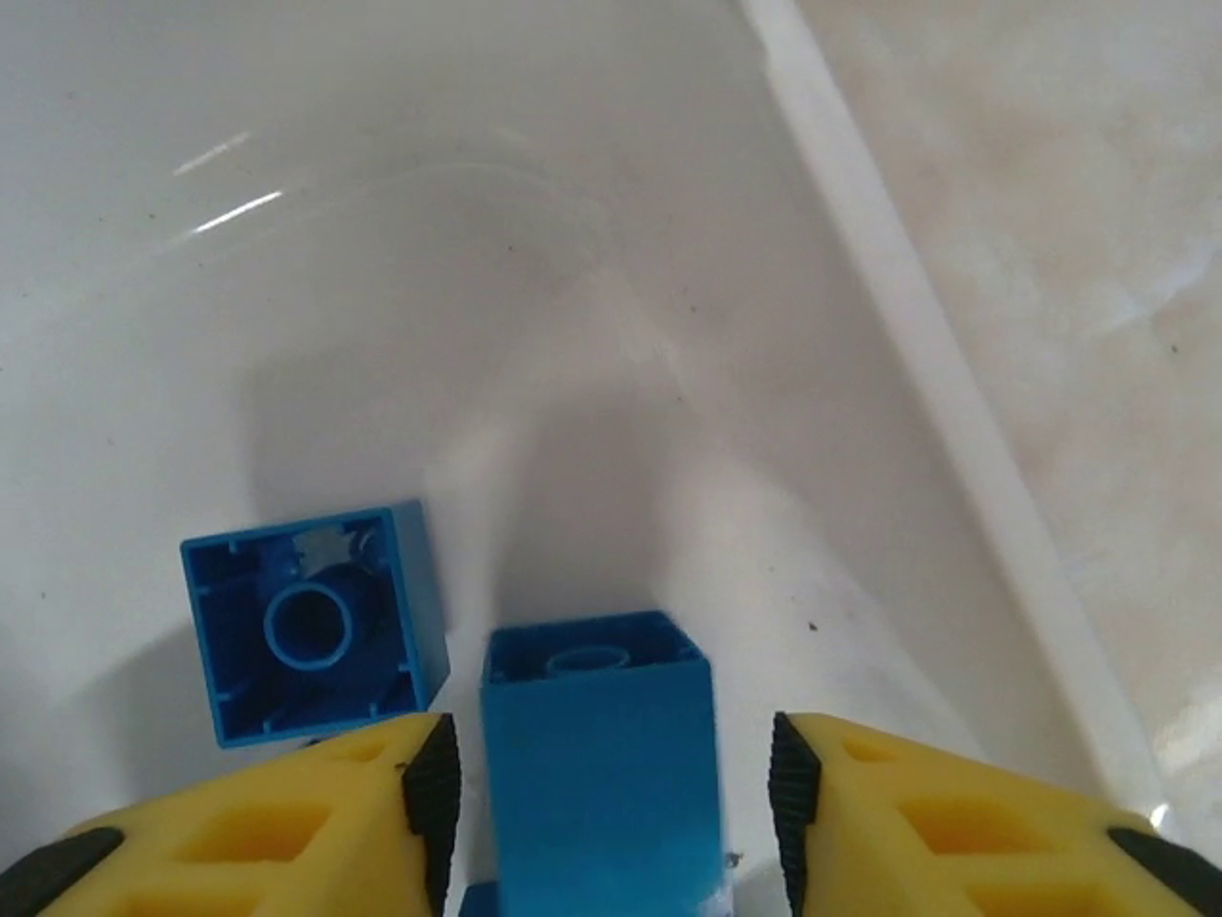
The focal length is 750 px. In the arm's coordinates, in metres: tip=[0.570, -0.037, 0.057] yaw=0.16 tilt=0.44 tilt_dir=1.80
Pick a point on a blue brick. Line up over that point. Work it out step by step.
Blue brick: at (596, 717)
Going straight down, the gripper lands at: (617, 725)
Gap right in the image ≈ -0.003 m
Gap up in the image ≈ 0.001 m
Image right, in the arm's axes = (cos(yaw), sin(yaw)) = (cos(0.16), sin(0.16)) = (0.987, 0.159)
Image up, in the arm's axes = (-sin(yaw), cos(yaw)) = (-0.159, 0.987)
Move = gap right * image right + gap up * image up = -0.003 * (0.987, 0.159) + 0.001 * (-0.159, 0.987) = (-0.003, 0.001) m
New position = tip + move = (0.570, -0.037) + (-0.003, 0.001) = (0.567, -0.036) m
Distance to move = sqrt((-0.003)^2 + 0.001^2) = 0.003 m
Lined up before the move (within 0.02 m)? 0.003 < 0.02, so yes
